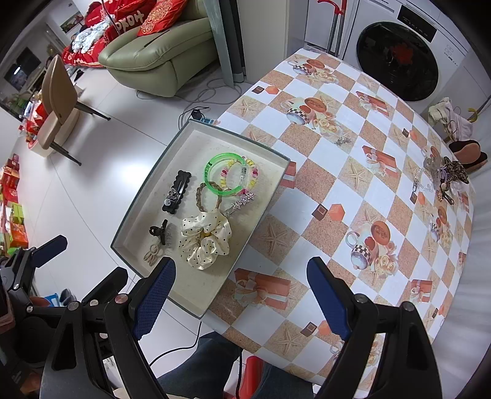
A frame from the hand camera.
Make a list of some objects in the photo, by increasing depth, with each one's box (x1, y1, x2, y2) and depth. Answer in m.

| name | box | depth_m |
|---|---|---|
| white tray | [111, 120, 289, 318] | 0.289 |
| black hair clip | [149, 219, 168, 245] | 0.301 |
| black hair clip | [162, 170, 191, 214] | 0.316 |
| beaded bracelet | [220, 157, 258, 196] | 0.316 |
| green bracelet | [203, 153, 247, 197] | 0.320 |

